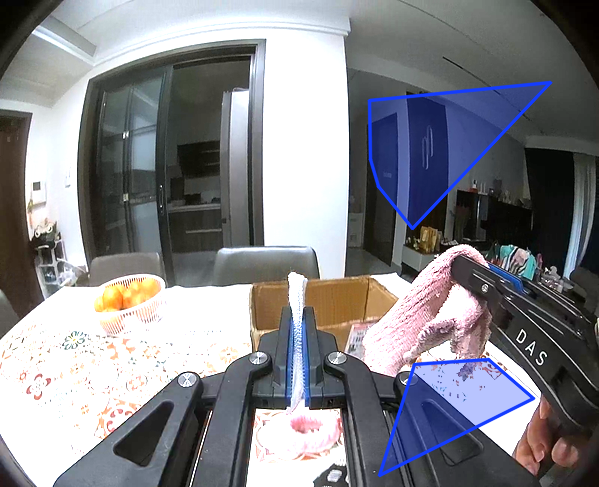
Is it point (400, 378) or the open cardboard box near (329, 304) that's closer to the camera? Point (400, 378) is nearer.
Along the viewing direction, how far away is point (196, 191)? 3.33 m, roughly.
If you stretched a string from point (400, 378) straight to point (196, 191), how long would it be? Roughly 3.80 m in a straight line.
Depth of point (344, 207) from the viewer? 1.56 m, roughly.
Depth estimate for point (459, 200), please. I'd estimate 2.36 m.
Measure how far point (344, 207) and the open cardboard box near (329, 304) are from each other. Just about 1.23 m.
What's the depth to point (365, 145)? Roughly 3.38 m.
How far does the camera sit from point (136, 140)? The camera is 1.26 m from point (136, 140).
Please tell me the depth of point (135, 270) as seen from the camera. Around 0.70 m.
